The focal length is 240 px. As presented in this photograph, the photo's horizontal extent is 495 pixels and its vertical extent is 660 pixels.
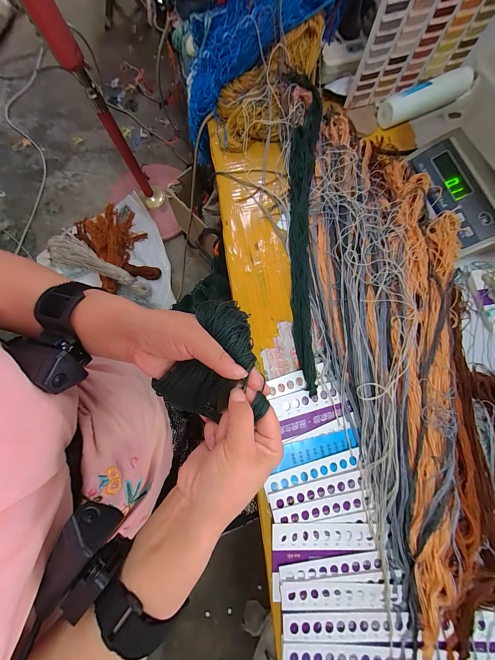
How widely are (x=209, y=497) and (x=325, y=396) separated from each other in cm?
21.2

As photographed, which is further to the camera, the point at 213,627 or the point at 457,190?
the point at 213,627

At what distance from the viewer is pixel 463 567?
0.270 meters

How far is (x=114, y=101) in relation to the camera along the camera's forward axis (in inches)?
46.05

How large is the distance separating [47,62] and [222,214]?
5.647 feet

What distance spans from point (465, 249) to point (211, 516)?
45.0 cm

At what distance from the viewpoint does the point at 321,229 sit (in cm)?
37.7

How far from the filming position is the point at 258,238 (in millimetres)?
388

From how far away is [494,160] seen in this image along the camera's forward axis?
31.6cm

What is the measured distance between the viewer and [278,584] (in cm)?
28.4

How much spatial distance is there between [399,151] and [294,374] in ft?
1.360

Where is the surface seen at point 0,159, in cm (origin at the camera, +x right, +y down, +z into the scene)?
(-115.0, -79.6, 111.7)

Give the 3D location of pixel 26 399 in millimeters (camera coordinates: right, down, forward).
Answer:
(-167, 53, 182)

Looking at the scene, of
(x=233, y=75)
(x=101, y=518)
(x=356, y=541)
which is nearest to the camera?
(x=101, y=518)

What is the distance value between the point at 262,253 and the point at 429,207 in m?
0.259

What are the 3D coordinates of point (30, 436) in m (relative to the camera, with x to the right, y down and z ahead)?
(-0.159, 0.078, 0.175)

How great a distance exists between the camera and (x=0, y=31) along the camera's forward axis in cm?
126.6

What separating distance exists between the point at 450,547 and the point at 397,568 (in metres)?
0.064

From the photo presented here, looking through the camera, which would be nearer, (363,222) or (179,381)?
(179,381)

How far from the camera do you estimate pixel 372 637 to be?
27.0cm

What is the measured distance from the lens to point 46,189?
1088 millimetres

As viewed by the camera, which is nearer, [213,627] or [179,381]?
[179,381]

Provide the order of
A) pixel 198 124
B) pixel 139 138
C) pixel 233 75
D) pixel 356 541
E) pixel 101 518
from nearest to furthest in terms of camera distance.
1. pixel 101 518
2. pixel 356 541
3. pixel 233 75
4. pixel 198 124
5. pixel 139 138
